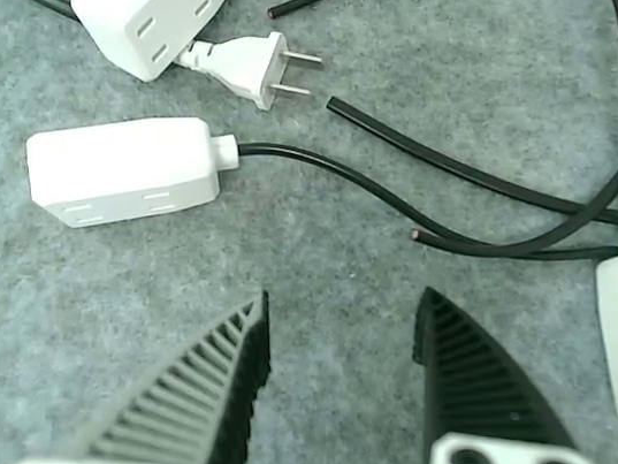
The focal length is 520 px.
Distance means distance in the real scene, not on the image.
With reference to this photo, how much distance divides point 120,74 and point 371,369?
0.13 m

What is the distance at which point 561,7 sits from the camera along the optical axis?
196 mm

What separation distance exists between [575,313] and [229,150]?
12.2cm

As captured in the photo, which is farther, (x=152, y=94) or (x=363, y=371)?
(x=152, y=94)

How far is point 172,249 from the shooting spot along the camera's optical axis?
0.17 meters

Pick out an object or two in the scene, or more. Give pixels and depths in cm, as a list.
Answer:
- white outlet socket [119, 172]: 14.7 cm
- loose white two-prong plug [250, 62]: 17.4 cm

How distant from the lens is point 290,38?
191 millimetres

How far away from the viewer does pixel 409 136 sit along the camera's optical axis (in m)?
0.18

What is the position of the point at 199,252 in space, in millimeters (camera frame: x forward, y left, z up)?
(170, 35, -7)

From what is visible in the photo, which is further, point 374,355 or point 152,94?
point 152,94

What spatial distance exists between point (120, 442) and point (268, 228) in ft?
0.32

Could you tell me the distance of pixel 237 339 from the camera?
0.11 metres

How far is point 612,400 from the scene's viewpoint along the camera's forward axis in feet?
0.52

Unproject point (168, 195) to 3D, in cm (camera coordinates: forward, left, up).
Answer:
(15.5, 4.1, 1.1)

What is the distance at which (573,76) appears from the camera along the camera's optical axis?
189 mm

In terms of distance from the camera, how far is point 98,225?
0.17 metres

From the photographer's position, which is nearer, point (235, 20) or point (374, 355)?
point (374, 355)

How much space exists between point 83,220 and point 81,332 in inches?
1.35
